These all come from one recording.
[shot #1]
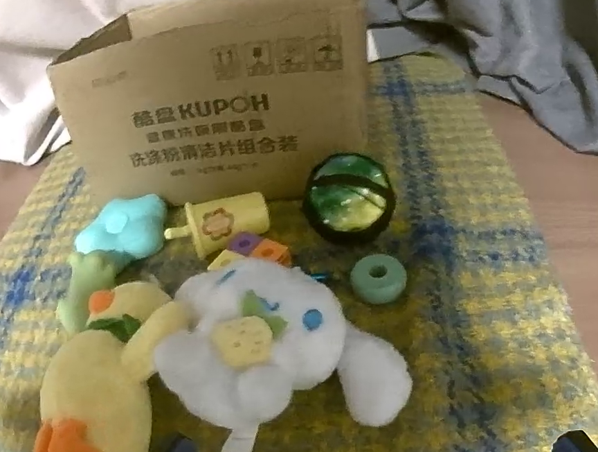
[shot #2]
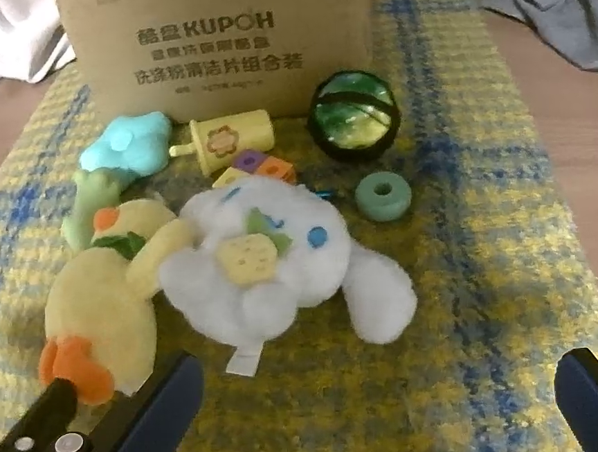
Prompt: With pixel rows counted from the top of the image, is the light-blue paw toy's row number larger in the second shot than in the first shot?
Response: no

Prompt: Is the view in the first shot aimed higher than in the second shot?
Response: yes

